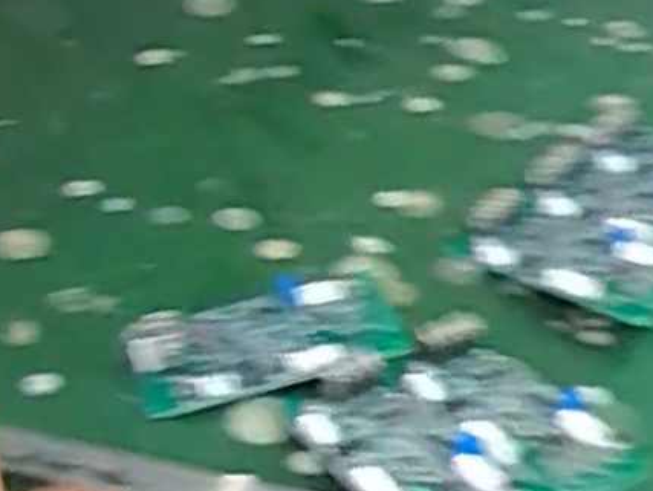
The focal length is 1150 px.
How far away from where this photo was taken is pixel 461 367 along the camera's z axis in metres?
0.475

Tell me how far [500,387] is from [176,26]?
32.5 centimetres

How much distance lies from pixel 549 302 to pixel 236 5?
0.975 ft

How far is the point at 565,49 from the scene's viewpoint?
0.680 metres

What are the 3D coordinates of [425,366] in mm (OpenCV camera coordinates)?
(40, 49, 470)

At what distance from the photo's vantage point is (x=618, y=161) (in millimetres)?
588

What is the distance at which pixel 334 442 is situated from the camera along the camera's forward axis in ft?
1.422

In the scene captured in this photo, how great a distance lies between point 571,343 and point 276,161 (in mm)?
179

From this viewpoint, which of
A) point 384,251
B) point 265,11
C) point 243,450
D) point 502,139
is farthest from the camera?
point 265,11

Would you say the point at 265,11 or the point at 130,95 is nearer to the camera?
the point at 130,95

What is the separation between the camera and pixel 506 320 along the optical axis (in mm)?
514

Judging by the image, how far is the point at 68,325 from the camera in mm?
494

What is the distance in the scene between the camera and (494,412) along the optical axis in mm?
452

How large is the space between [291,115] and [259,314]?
16.4 cm

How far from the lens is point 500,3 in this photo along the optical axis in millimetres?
716

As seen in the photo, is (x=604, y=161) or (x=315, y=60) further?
(x=315, y=60)

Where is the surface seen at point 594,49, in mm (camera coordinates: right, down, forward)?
(159, -116, 686)

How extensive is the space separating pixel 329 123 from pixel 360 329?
0.173 metres

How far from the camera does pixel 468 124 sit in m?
0.631

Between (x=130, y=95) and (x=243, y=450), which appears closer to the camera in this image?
(x=243, y=450)

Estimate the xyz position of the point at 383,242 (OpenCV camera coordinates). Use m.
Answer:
(0.027, -0.002, 0.548)

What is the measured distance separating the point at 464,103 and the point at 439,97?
0.046 feet

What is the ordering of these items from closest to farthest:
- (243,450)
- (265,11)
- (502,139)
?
(243,450), (502,139), (265,11)
